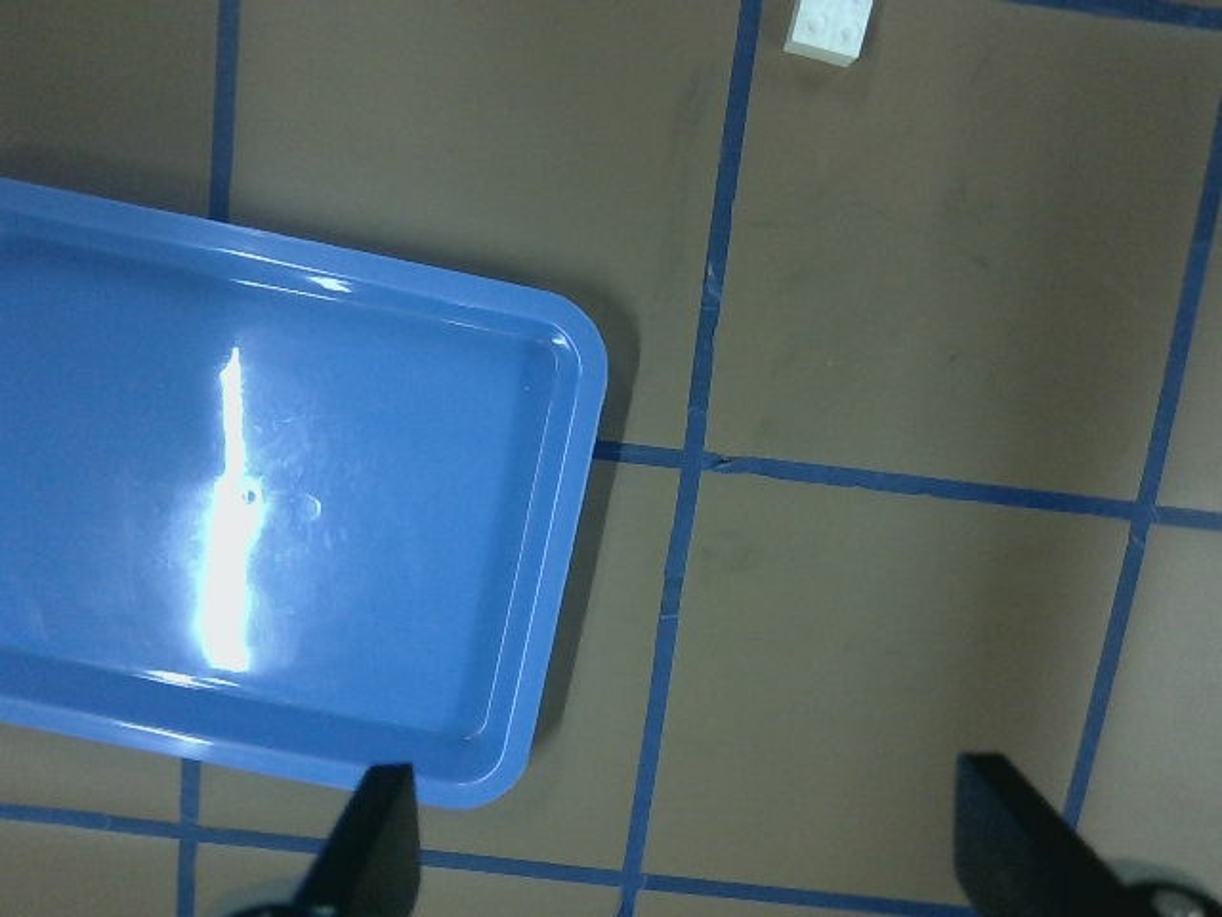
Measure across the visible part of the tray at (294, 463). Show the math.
Real size ≈ 26.4 cm
Opposite edges: (207, 759), (311, 242)
Apparent size = √((311 - 207)² + (759 - 242)²) = 527 px
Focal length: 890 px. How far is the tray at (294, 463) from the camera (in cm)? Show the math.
Depth = focal length · real size / apparent size = 890 · 26.4 / 527 = 44.6 cm
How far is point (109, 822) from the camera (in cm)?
49.0
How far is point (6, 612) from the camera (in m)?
0.466
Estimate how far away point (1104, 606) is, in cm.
47.2
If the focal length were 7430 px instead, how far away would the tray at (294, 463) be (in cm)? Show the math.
Depth = focal length · real size / apparent size = 7430 · 26.4 / 527 = 372.2 cm
